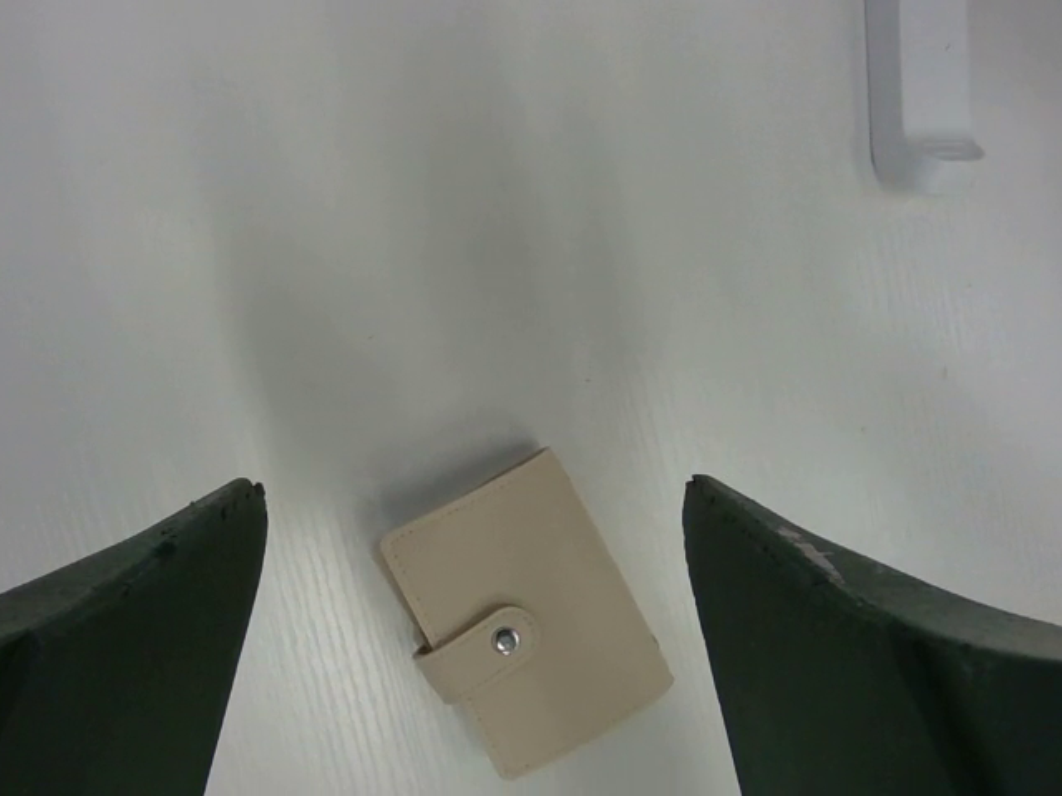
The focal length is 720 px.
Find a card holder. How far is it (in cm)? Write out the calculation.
Pixel: (540, 655)
Endpoints: (454, 502), (585, 742)
Span in pixels = √((585 - 454)² + (742 - 502)²) = 273 px
Physical span ≈ 10.4 cm
Distance = focal length · physical span / span in pixels = 720 · 10.4 / 273 = 27.4 cm
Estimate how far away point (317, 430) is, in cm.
26.9
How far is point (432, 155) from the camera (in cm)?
27.2
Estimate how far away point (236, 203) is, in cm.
26.4
